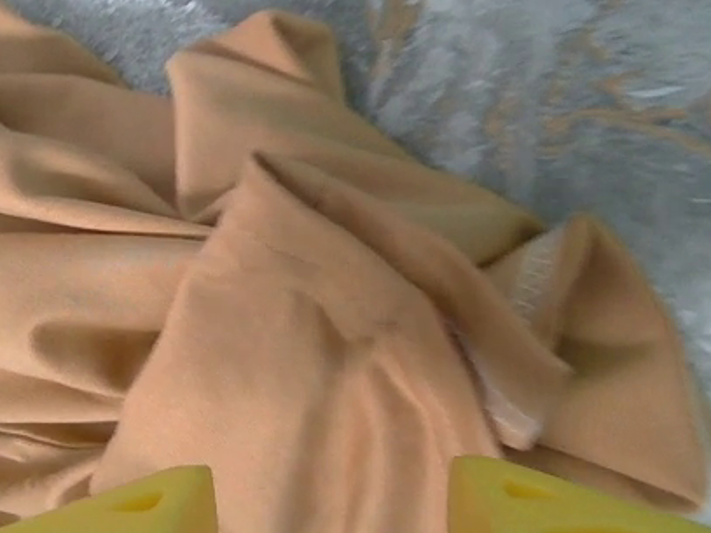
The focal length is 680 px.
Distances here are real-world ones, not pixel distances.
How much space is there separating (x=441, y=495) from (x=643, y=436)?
0.04m

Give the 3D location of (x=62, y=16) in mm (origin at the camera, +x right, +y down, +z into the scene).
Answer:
(-89, -76, 199)

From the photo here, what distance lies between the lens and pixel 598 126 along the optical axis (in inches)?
6.20

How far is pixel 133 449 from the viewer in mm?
139

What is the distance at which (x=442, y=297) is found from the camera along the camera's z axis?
0.13 m

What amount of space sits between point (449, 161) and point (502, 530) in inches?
4.32

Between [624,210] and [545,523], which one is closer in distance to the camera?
[545,523]

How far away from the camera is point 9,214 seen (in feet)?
0.47

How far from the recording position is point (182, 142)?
144mm

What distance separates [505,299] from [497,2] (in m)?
0.07

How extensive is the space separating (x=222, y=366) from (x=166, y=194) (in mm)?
45

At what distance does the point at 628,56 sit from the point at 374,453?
0.10 m

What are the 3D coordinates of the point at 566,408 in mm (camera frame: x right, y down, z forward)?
(44, 30, 146)

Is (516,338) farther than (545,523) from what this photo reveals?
Yes

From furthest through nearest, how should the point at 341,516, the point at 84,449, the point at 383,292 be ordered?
the point at 84,449 → the point at 341,516 → the point at 383,292

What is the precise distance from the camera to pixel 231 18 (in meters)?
0.18

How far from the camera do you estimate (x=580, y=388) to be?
147mm

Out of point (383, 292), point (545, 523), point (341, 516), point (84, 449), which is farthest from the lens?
point (84, 449)

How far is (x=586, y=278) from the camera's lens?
0.15 m

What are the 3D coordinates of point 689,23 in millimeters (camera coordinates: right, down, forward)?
(73, -53, 150)

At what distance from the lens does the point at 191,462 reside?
0.448 feet

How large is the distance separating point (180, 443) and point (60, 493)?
0.05m
